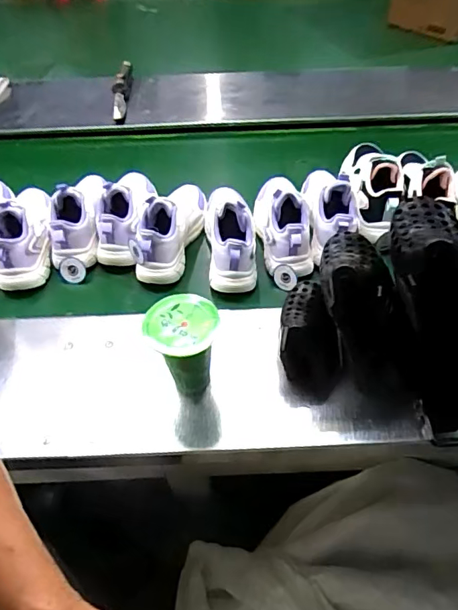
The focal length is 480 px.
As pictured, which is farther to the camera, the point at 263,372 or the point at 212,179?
the point at 212,179

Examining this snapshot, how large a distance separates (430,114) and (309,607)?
1.092 metres

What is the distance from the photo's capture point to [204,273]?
91.2cm

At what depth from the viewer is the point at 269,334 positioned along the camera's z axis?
73.5cm

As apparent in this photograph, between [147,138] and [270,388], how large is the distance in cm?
75.5

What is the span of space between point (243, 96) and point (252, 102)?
28 mm

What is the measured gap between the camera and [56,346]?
747 mm

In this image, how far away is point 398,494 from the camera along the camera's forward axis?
95.4 cm

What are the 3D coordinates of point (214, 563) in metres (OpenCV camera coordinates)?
(-0.030, 0.520, 0.947)

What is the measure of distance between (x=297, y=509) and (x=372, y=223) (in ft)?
2.059

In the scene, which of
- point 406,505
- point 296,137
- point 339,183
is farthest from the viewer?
point 296,137

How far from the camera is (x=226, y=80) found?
1.240 meters

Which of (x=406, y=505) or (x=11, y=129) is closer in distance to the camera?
(x=406, y=505)

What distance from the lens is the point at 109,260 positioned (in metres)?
0.855

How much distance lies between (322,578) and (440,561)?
0.227m

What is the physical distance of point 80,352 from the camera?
0.749 metres

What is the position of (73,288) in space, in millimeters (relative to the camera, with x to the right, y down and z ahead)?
(-278, -29, 865)

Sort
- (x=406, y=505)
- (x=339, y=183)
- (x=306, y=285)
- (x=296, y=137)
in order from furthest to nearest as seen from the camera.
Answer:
(x=296, y=137) > (x=406, y=505) > (x=339, y=183) > (x=306, y=285)

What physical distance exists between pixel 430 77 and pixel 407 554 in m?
1.094

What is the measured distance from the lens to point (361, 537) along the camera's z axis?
935 millimetres

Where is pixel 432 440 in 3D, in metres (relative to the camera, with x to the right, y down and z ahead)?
(0.267, 0.178, 0.616)

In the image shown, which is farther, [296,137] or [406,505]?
[296,137]

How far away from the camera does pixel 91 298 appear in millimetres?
860
